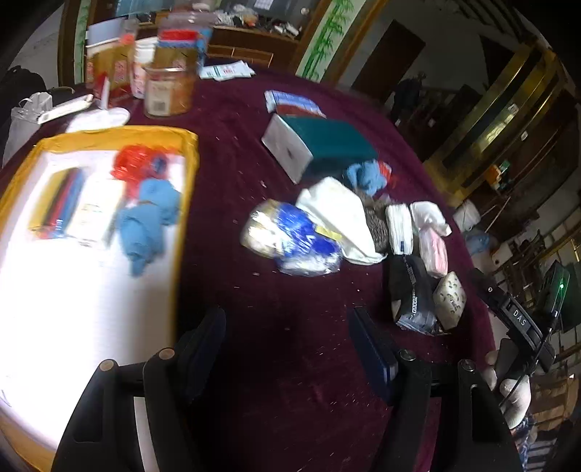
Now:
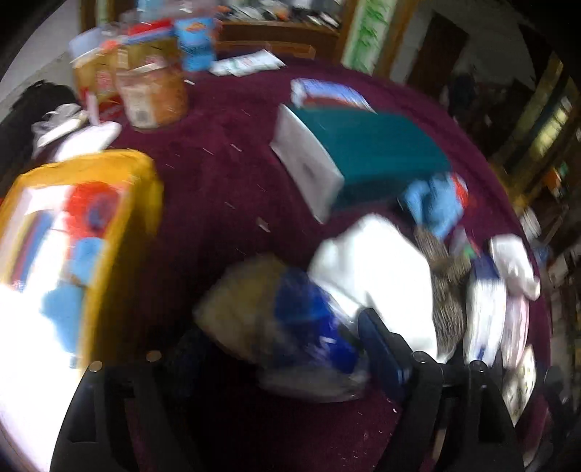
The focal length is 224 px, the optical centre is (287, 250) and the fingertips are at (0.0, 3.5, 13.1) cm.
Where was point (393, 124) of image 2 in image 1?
[339, 127]
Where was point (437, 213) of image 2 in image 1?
[366, 180]
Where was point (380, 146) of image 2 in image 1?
[331, 142]
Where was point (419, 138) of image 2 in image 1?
[356, 137]
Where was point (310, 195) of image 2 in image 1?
[289, 169]
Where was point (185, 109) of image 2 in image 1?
[190, 105]
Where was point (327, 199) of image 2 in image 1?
[302, 170]
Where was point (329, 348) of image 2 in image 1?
[312, 241]
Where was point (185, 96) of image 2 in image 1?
[192, 95]
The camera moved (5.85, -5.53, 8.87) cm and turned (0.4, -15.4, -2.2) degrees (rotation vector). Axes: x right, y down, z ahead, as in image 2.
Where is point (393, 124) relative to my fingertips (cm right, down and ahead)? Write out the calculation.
Match in image 1: (339, 127)
Lens distortion: too large to triangulate
Depth ≈ 16.3 cm
Right of the camera ≈ 9.7 cm
Down from the camera ≈ -11.5 cm
Offset = (right, down, depth) - fingertips = (9.7, -11.5, 16.3) - (0.0, 3.5, 13.1) = (9.7, -15.0, 3.2) cm
Between the fingers? no
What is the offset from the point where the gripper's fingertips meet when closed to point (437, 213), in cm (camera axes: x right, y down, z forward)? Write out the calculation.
Match in image 1: (366, 180)
Lens distortion: too large to triangulate
Depth ≈ 14.2 cm
Right of the camera ≈ 11.6 cm
Down from the camera ≈ -2.9 cm
Offset = (right, down, depth) - fingertips = (11.6, -2.9, 14.2) - (0.0, 3.5, 13.1) = (11.6, -6.4, 1.1) cm
Between the fingers? no
